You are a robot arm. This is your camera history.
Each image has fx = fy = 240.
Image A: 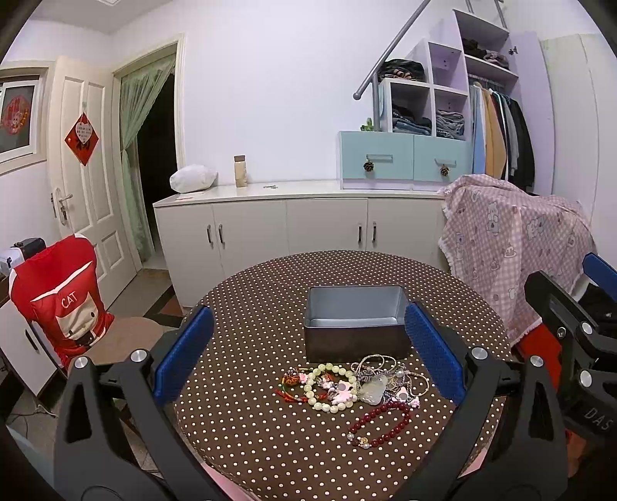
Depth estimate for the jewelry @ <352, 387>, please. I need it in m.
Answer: Approximately 0.24 meters.
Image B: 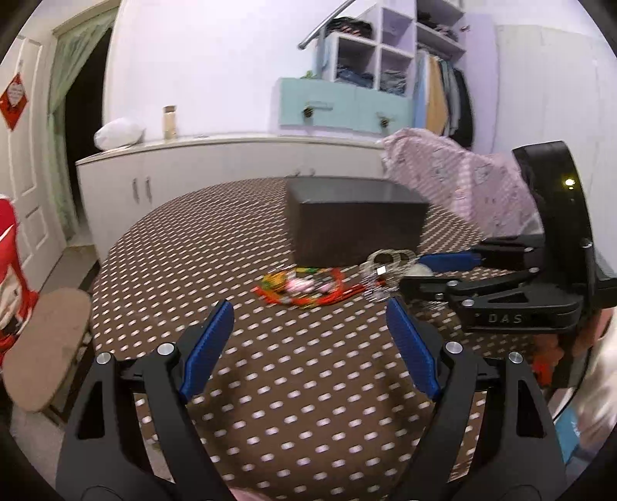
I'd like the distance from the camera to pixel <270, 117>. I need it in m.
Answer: Approximately 1.27 meters.
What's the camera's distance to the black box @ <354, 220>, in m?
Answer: Approximately 0.21 meters.
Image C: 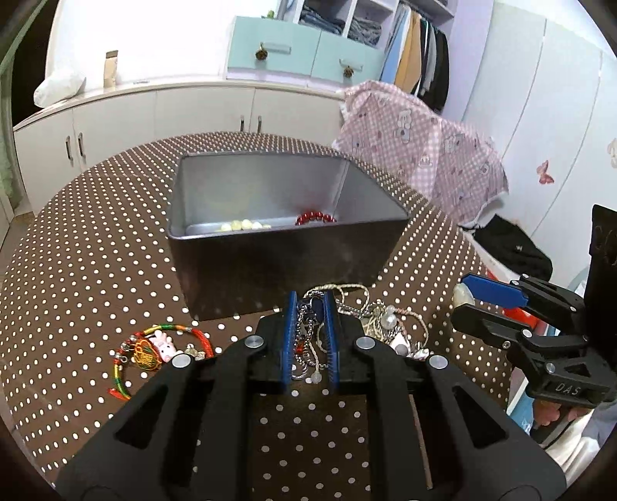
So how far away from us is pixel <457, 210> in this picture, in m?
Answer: Approximately 0.95 meters.
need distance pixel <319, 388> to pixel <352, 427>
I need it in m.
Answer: Approximately 0.03 meters.
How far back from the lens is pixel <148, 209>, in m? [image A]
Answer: Approximately 2.12 meters.
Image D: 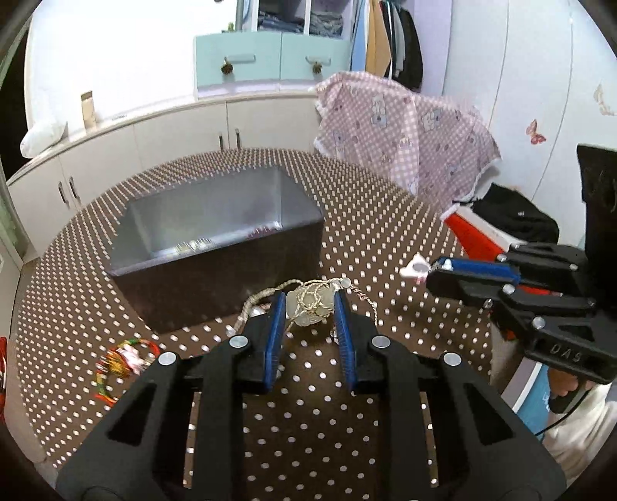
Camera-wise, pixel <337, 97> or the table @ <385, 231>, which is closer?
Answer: The table @ <385, 231>.
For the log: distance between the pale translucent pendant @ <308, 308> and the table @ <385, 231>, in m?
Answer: Approximately 0.16 meters.
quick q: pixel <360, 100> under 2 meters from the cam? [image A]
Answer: Yes.
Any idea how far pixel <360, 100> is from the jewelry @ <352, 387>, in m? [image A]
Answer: Approximately 1.52 meters.
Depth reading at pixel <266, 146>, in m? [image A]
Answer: Approximately 1.45 meters.
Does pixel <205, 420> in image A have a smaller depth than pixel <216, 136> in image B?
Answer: Yes.
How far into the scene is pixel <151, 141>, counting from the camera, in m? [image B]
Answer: Approximately 1.16 meters.
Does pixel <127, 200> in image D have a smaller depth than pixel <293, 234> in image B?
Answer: No.
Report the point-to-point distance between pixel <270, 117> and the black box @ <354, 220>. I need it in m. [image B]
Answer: Approximately 1.30 meters.
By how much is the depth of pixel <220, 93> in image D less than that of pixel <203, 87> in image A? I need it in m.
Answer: 0.50 meters.
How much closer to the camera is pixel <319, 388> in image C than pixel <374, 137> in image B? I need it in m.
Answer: 1.04 meters.
